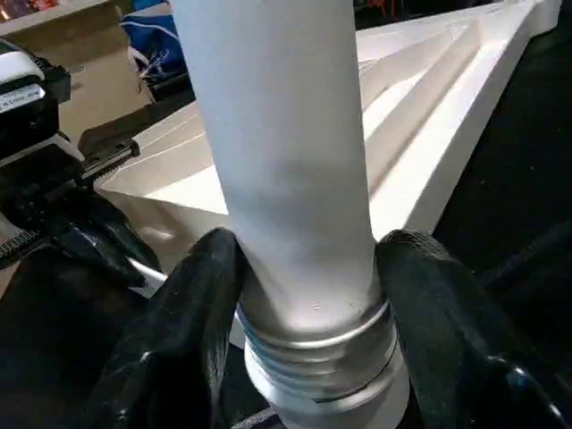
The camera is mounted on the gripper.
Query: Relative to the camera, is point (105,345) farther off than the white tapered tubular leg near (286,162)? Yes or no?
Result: yes
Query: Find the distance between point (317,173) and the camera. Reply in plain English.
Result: Measured from the camera, point (317,173) is 2.4 in away.
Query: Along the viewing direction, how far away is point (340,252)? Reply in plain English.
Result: Measured from the camera, point (340,252) is 2.7 in away.
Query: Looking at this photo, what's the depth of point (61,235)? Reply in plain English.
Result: Looking through the camera, point (61,235) is about 9.0 in away.
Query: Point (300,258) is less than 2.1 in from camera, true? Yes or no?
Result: no
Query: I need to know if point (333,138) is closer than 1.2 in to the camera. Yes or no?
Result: no
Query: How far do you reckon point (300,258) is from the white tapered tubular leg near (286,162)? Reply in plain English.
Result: From point (300,258) to the white tapered tubular leg near (286,162) it is 0.8 in.
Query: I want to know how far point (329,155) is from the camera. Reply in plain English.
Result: Relative to the camera, point (329,155) sits at a depth of 2.4 in.
